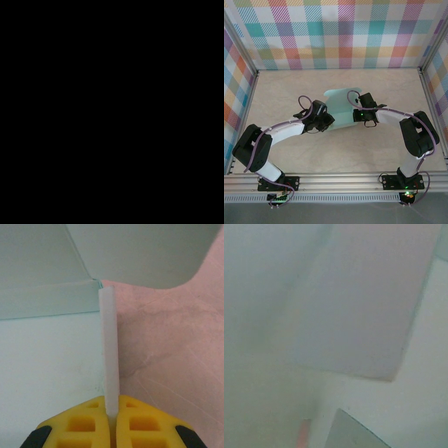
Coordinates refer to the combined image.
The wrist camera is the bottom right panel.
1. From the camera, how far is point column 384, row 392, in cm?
17.0cm
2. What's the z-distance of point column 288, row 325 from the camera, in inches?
5.4in
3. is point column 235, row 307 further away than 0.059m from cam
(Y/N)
Y
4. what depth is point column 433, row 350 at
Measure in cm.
17.7cm
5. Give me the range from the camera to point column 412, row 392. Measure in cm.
17.9cm
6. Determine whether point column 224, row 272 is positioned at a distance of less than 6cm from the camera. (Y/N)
N
